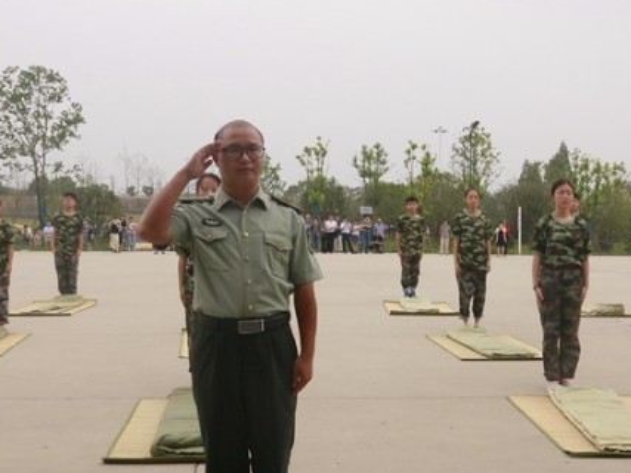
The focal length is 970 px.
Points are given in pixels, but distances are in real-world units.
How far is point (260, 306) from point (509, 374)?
5.68m

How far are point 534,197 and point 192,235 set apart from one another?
49764mm

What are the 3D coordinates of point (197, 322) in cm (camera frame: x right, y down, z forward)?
(-47, 34, 384)

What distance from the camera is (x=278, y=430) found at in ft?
12.4

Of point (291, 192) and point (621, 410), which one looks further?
point (291, 192)

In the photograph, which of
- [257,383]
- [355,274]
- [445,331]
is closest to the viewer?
[257,383]

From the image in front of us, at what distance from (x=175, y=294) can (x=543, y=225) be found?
35.0 feet

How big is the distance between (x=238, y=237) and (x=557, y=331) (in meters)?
4.89

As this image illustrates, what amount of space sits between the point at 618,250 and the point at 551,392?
145 feet

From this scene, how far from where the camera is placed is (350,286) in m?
20.3

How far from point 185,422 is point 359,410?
1396 mm

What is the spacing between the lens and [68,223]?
1536 cm

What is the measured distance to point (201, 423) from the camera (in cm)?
381

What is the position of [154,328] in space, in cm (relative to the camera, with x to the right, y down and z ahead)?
(-206, 119, 1248)

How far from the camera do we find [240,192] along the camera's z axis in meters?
3.80

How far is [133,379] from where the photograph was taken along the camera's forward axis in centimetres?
864

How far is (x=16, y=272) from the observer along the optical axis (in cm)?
2447

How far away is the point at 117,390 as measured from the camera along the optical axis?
8043 millimetres

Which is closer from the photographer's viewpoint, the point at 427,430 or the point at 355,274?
the point at 427,430

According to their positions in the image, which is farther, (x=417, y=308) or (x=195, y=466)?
(x=417, y=308)

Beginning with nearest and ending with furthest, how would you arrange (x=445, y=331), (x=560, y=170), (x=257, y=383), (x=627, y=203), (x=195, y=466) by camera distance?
(x=257, y=383)
(x=195, y=466)
(x=445, y=331)
(x=627, y=203)
(x=560, y=170)

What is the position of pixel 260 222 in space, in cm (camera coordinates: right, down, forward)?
(-21, -5, 382)

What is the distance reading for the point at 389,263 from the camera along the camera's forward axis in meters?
30.1
